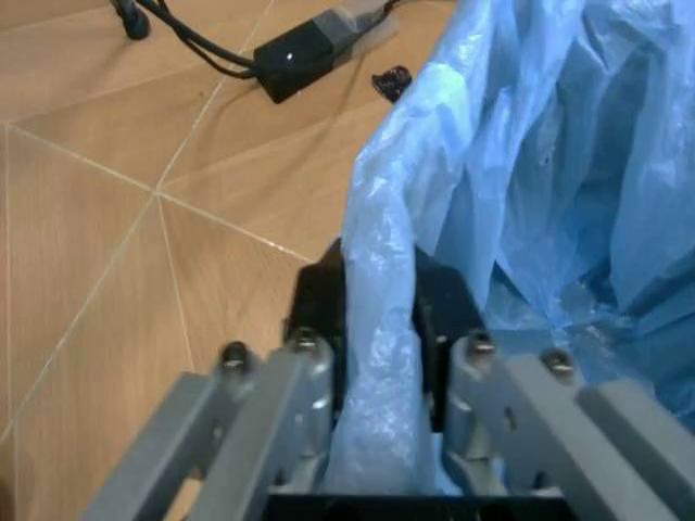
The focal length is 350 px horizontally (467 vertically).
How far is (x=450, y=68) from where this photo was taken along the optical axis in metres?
0.124

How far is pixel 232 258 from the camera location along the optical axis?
0.354 meters

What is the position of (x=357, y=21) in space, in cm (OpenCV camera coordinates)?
(1.4, -24.8, 47.9)

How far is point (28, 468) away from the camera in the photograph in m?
0.274

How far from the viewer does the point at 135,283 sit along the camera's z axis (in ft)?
1.106

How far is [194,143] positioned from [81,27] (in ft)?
0.773

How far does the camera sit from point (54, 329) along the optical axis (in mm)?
316

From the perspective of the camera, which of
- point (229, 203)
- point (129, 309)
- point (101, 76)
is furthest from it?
point (101, 76)

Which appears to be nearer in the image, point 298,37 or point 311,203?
point 311,203

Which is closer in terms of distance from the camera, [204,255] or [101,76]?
[204,255]

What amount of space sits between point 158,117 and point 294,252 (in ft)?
0.721

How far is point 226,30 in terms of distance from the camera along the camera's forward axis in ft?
1.596

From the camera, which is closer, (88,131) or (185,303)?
(185,303)

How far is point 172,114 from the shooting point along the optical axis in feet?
1.385

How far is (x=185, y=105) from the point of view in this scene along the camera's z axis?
42.8 centimetres

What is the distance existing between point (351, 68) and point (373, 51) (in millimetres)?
43

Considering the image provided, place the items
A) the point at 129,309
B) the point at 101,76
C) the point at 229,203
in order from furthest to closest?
the point at 101,76 > the point at 229,203 > the point at 129,309

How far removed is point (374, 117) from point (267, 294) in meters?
0.218

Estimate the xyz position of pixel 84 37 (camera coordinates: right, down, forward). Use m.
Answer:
(-0.352, -0.226, 0.464)

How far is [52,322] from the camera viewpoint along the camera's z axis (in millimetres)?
318

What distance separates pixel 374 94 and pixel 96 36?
376 mm

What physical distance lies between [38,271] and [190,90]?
0.222m

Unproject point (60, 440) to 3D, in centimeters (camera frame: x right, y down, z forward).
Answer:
(-23.3, 10.7, 28.2)
